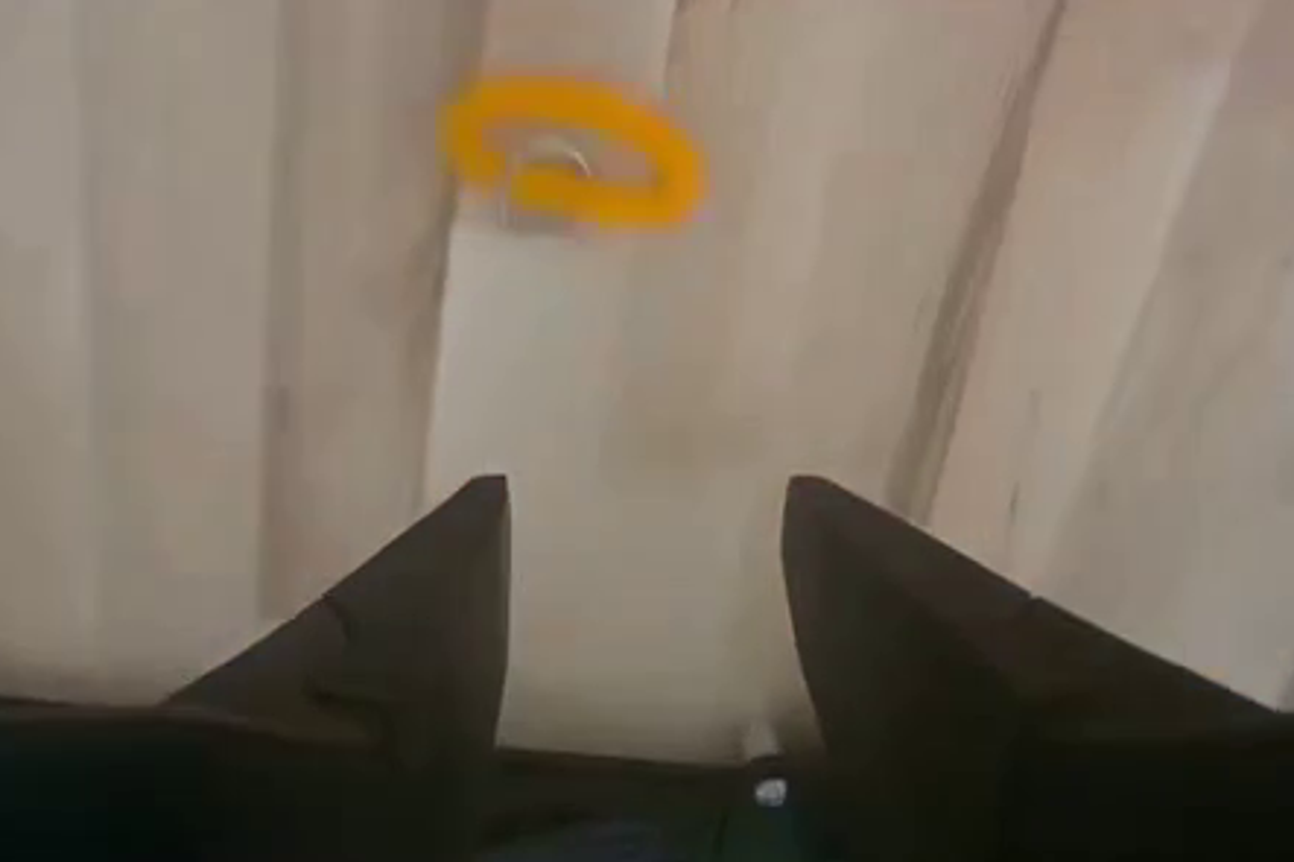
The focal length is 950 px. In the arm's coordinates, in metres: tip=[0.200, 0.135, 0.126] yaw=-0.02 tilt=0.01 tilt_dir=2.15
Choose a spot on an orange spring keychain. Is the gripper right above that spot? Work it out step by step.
Orange spring keychain: pixel (573, 156)
Where the gripper would land: (611, 231)
Error right in the image ~ -0.010 m
Error up in the image ~ 0.021 m
Image right, in the arm's axes = (cos(yaw), sin(yaw)) = (cos(-0.02), sin(-0.02)) = (1.000, -0.020)
Image up, in the arm's axes = (-sin(yaw), cos(yaw)) = (0.020, 1.000)
Move = error right * image right + error up * image up = -0.010 * (1.000, -0.020) + 0.021 * (0.020, 1.000) = (-0.010, 0.021) m
Target = tip + move = (0.200, 0.135) + (-0.010, 0.021) = (0.190, 0.156) m
Length of the move = sqrt((-0.010)**2 + 0.021**2) = 0.023 m
Lined up (within 0.02 m)? 0.023 >= 0.02, so no
